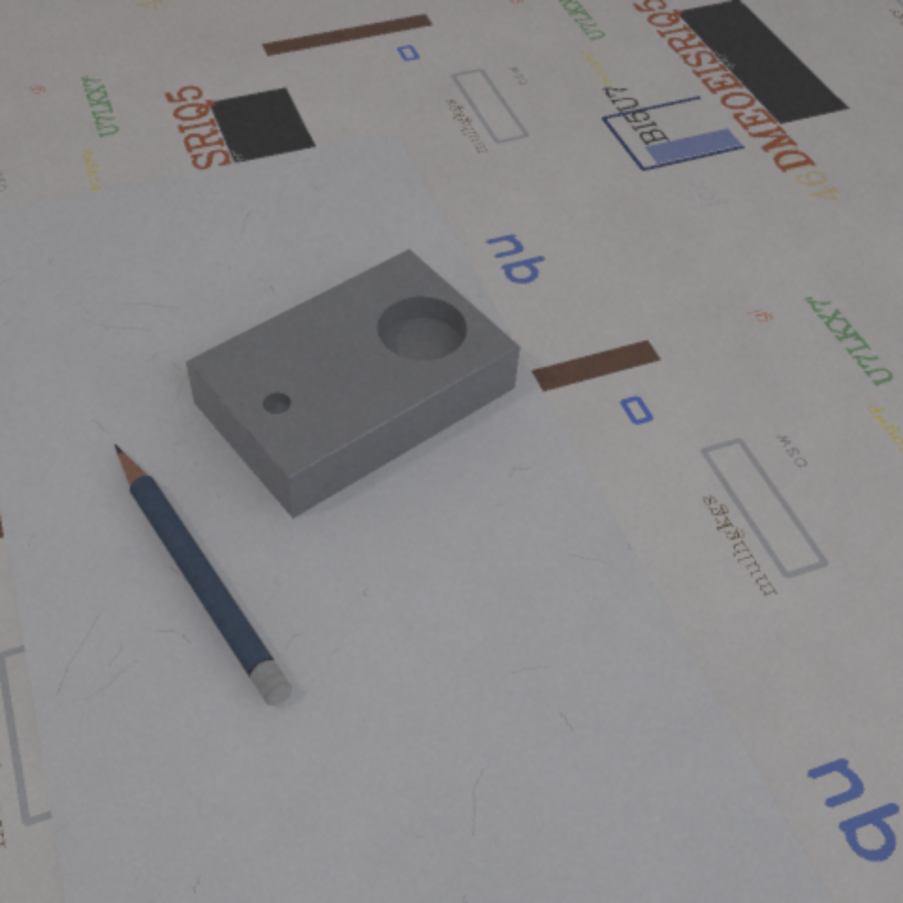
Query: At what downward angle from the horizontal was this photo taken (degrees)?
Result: 51°.
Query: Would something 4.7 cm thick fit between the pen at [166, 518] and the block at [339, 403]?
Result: No.
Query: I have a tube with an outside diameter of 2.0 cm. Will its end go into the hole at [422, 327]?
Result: Yes.
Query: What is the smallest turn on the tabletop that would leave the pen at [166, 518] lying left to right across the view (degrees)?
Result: 55°.
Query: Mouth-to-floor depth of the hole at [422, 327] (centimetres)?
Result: 1.2 cm.
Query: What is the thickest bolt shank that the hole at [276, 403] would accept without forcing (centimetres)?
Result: 1.0 cm.
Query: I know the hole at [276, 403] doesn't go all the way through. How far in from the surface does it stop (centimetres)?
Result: 0.6 cm.
